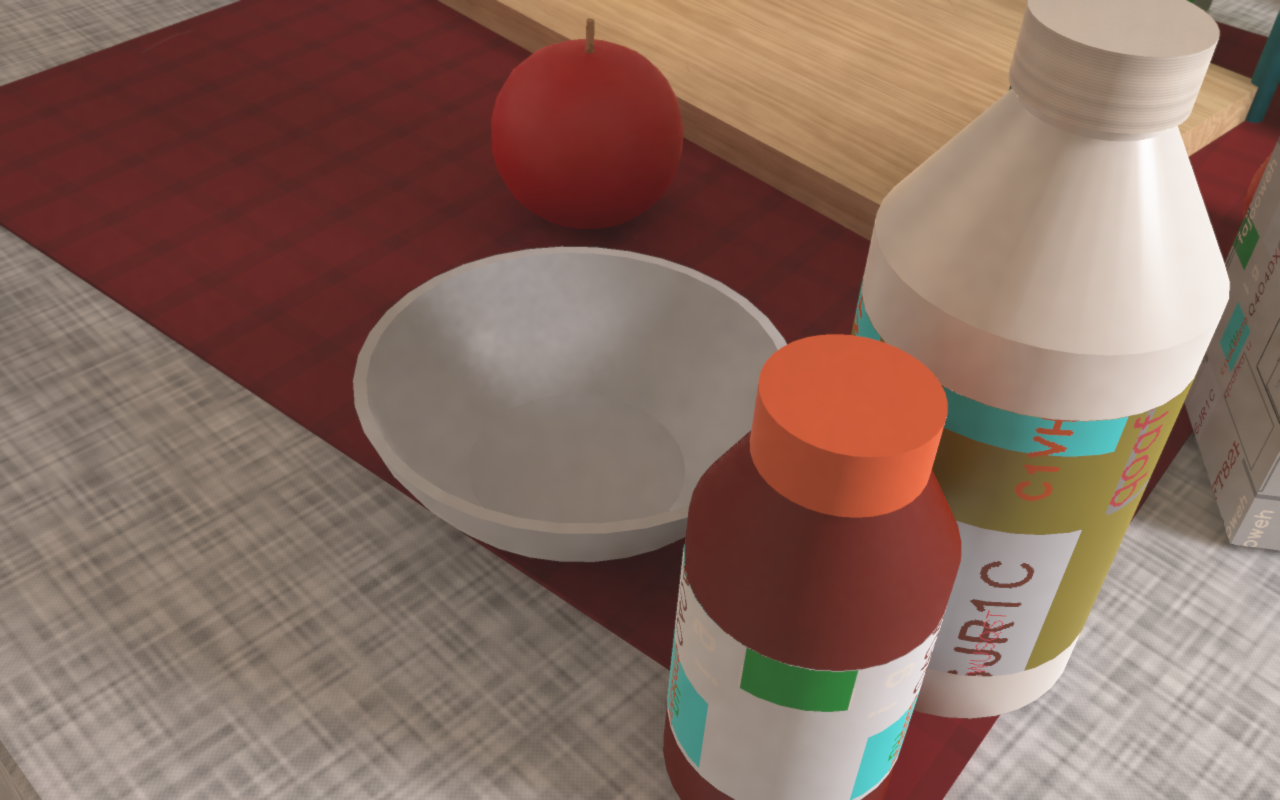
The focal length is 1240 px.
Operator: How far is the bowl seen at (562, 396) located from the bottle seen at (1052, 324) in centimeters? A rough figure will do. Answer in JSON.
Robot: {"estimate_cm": 16}
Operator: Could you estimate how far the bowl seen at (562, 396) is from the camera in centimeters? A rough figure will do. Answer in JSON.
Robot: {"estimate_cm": 34}
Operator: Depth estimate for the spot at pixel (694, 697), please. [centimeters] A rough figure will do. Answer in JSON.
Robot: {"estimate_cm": 23}
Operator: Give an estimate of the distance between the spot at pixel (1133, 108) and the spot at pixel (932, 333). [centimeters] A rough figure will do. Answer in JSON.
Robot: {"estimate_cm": 5}
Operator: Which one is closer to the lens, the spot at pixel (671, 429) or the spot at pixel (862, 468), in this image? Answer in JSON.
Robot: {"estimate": "spot at pixel (862, 468)"}
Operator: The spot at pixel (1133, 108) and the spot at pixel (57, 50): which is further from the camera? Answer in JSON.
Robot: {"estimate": "spot at pixel (57, 50)"}
